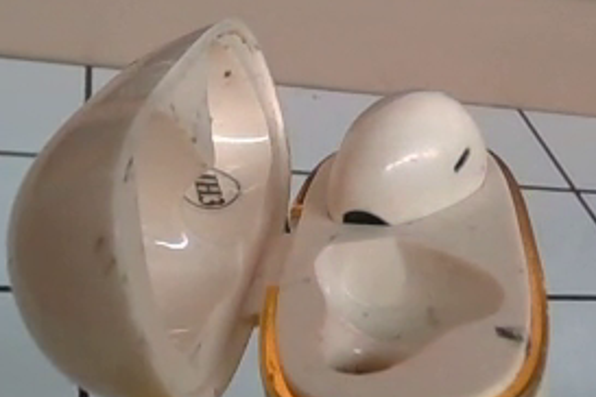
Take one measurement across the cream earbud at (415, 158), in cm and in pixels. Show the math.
Real size ≈ 1.5 cm
Edges: (335, 158), (485, 158)
Size in pixels = 485 - 335 = 150 px
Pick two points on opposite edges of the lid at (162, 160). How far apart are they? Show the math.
Real size ≈ 3.6 cm
Edges: (98, 392), (199, 31)
Size in pixels = √((199 - 98)² + (392 - 31)²) = 375 px
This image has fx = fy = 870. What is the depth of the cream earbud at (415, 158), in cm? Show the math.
Depth = focal length × real size / size in pixels = 870 × 1.5 / 150 = 8.7 cm
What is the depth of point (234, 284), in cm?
8.5
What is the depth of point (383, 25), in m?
0.567
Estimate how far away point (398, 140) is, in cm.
8.1
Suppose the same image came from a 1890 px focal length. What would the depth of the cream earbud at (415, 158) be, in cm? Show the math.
Depth = focal length × real size / size in pixels = 1890 × 1.5 / 150 = 18.9 cm
